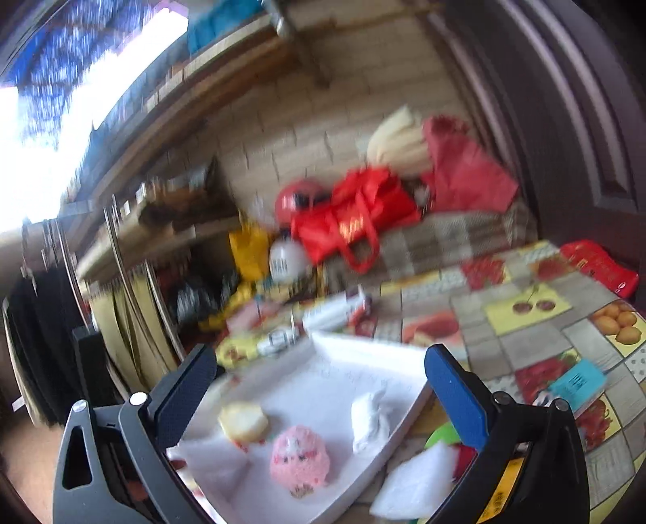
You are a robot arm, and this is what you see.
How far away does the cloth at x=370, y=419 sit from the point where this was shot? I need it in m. Maybe 0.220 metres.
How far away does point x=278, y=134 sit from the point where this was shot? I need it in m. Maybe 1.057 metres.
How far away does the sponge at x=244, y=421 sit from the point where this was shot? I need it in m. Maybe 0.280 metres.
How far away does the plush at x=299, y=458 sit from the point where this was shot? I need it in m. Maybe 0.190 metres.
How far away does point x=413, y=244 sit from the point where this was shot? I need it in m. Maybe 0.722 metres.
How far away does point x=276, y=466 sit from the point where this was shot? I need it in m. Maybe 0.185 metres.
